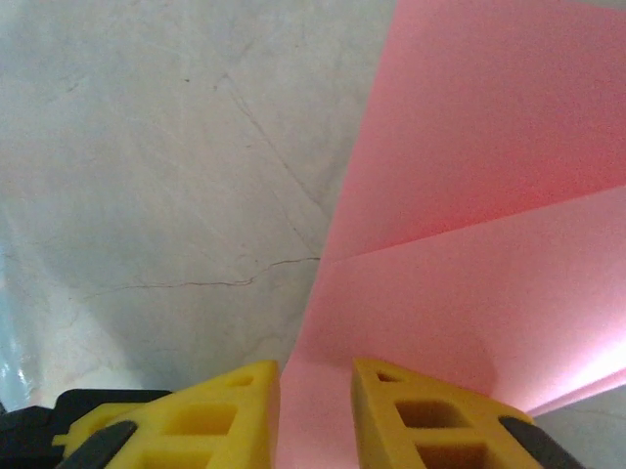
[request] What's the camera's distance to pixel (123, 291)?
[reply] about 16.5 cm
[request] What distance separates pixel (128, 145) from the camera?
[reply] about 13.4 cm
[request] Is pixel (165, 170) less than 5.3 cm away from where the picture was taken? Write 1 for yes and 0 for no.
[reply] 0
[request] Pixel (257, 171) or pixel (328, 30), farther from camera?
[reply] pixel (257, 171)
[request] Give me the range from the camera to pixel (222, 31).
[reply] about 9.8 cm
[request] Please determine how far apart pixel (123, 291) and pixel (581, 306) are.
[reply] about 16.1 cm
